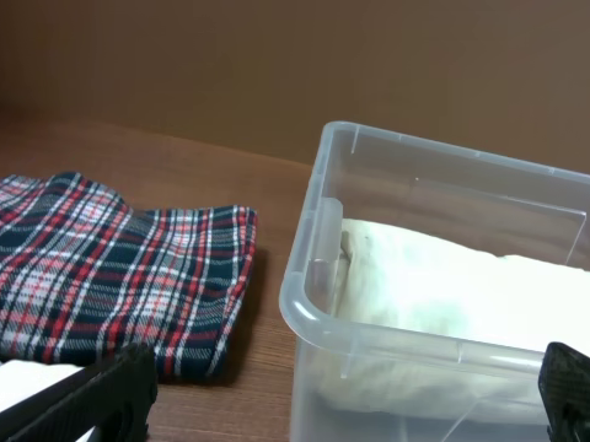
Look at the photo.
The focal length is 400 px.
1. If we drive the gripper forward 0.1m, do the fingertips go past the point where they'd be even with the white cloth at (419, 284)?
No
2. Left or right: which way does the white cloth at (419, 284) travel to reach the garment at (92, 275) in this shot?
left
